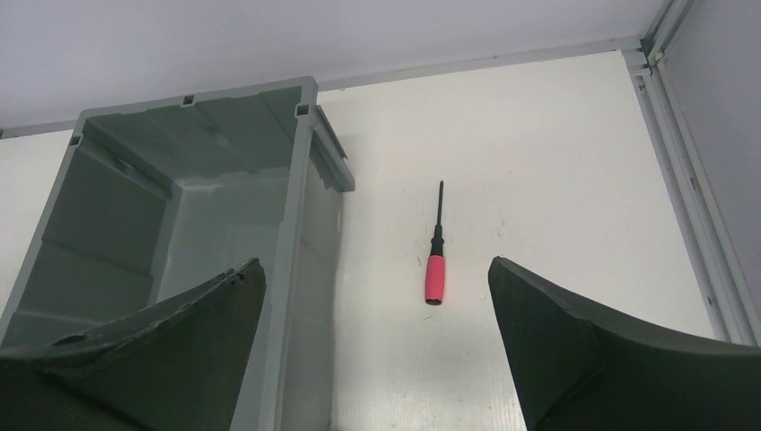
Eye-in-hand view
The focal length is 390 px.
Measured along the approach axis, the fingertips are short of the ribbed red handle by 16 centimetres.
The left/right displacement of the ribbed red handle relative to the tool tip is 7 centimetres right.
